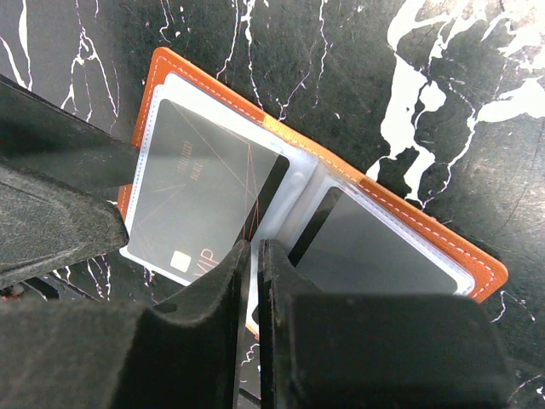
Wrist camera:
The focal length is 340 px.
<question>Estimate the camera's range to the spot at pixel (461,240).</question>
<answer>11.3 cm</answer>
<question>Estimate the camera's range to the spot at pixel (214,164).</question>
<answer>13.9 cm</answer>
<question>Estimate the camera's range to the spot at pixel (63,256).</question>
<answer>8.6 cm</answer>
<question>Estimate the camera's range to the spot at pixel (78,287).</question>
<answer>24.9 cm</answer>
